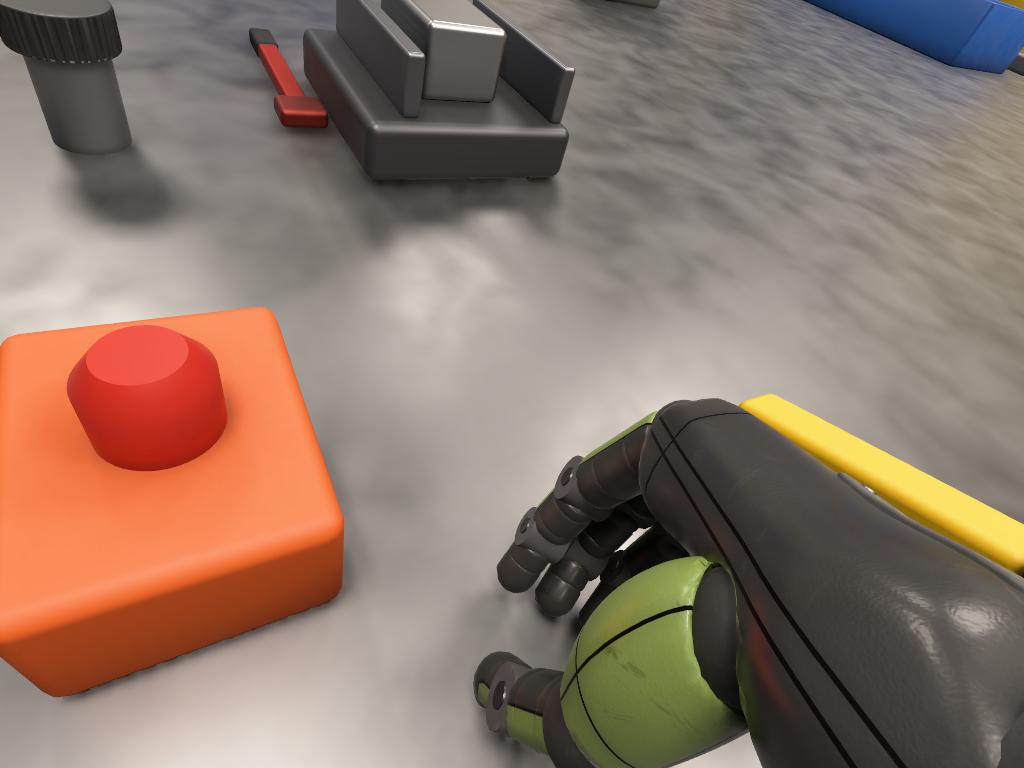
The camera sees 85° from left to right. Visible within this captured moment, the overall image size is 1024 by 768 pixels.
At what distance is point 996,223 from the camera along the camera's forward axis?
2.100 feet

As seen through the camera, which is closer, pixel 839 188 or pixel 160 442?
pixel 160 442

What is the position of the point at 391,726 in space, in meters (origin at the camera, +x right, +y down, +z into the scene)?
(-0.036, 0.102, 0.165)

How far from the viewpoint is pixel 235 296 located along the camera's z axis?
0.273 m

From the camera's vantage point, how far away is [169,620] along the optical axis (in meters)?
0.144

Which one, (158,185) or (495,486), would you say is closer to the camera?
(495,486)

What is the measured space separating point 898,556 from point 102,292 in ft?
1.010

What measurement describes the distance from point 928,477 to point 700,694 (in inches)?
5.89

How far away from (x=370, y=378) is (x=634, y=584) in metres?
0.183

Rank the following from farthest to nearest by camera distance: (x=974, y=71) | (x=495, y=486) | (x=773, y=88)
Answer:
1. (x=974, y=71)
2. (x=773, y=88)
3. (x=495, y=486)

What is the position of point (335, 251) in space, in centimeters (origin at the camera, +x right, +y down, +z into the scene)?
(-10.1, -7.6, 31.7)

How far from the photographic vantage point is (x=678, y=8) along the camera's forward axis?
1154 millimetres

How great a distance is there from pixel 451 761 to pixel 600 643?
95 mm

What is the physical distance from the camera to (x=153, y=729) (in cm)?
15.1

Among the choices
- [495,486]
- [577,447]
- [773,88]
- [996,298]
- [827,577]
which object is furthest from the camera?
[773,88]

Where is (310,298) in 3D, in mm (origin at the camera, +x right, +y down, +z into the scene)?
(-103, -44, 285)

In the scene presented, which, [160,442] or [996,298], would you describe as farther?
[996,298]

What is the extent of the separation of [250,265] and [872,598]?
0.301 meters

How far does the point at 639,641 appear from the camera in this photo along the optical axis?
9.3 cm

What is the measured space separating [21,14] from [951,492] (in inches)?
17.60

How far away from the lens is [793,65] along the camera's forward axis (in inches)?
39.94

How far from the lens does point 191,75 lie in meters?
0.428

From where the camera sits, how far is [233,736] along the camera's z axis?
154 millimetres
